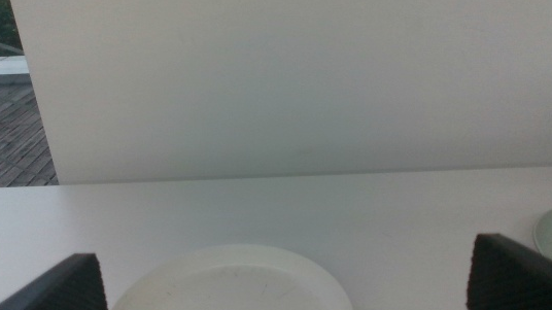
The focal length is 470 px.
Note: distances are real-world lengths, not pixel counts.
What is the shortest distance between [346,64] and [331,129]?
0.087 m

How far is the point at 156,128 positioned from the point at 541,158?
523mm

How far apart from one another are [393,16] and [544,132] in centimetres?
26.6

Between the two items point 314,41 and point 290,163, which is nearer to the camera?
point 314,41

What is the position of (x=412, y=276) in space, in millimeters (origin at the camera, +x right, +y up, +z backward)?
(118, -106, -404)

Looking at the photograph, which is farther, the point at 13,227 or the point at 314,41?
the point at 314,41

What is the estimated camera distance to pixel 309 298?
0.381m

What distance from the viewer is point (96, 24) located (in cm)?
54.9

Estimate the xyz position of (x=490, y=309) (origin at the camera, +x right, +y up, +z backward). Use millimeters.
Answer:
(41, -30, -89)

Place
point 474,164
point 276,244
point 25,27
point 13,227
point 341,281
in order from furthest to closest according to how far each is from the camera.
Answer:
point 474,164, point 25,27, point 13,227, point 276,244, point 341,281

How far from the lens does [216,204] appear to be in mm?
529

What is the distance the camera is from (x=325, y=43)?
1.868 feet

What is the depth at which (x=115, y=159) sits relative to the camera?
0.622 meters

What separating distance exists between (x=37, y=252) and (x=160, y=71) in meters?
0.250

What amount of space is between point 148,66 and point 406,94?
324 mm

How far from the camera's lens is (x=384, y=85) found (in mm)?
595

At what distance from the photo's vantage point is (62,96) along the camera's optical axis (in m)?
0.583

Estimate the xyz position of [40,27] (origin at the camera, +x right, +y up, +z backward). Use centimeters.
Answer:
(-27.4, 14.9, -54.8)

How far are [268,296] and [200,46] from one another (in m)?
0.318

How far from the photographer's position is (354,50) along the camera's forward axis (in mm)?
574

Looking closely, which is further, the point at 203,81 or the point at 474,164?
the point at 474,164

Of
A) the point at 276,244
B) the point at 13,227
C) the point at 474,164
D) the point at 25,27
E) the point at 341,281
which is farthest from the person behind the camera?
the point at 474,164

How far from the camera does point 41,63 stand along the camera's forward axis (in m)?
0.565
